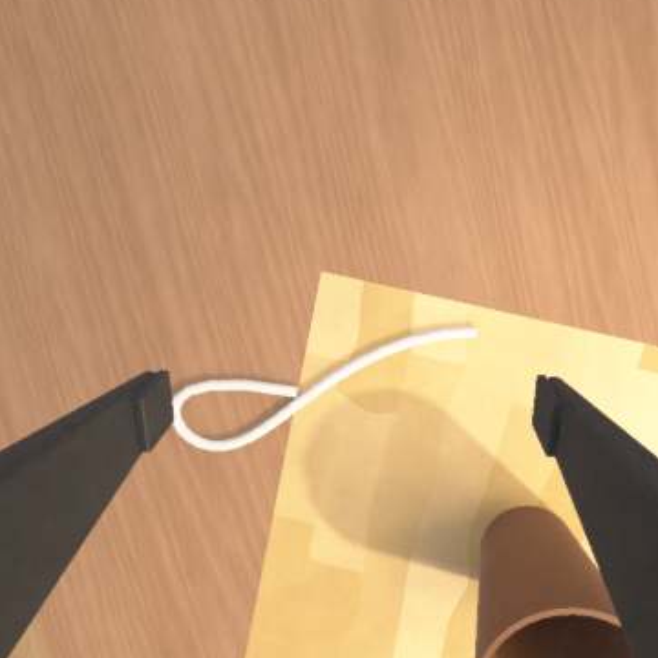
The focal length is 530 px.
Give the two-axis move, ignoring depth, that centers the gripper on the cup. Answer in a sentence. 96 millimeters to the right and 213 millimeters down should do it.
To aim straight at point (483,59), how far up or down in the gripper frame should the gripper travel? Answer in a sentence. It's 103 millimeters up.
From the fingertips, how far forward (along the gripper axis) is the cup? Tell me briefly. Close to 101 millimeters.
